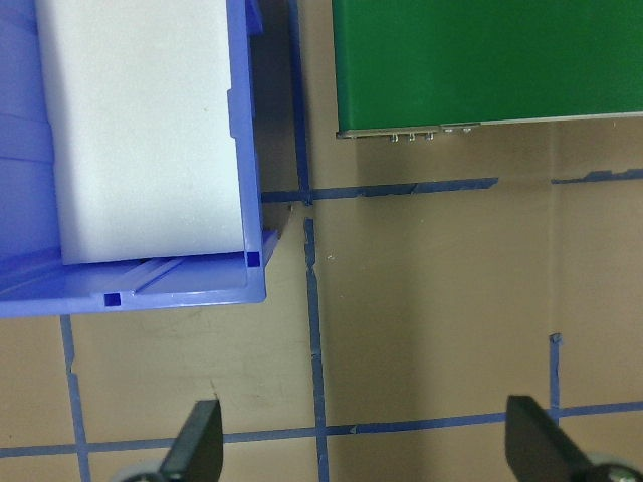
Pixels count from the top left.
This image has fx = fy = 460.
Of the surface at (536, 431) and the surface at (348, 282), the more remote from the camera is the surface at (348, 282).
Of the surface at (545, 108) and the surface at (227, 291), the more remote from the camera is the surface at (545, 108).
Of the surface at (278, 41) and the surface at (432, 32), the more remote from the camera is the surface at (278, 41).
In camera coordinates, the surface at (333, 355) has a depth of 463 millimetres.
The direct distance between the surface at (432, 32) and the surface at (333, 355) works out to 304 millimetres.
The surface at (545, 108) and the surface at (278, 41) sit about 236 millimetres from each other.
In the real scene, the surface at (227, 291) and the surface at (536, 431) are separated by 226 millimetres, point to point.
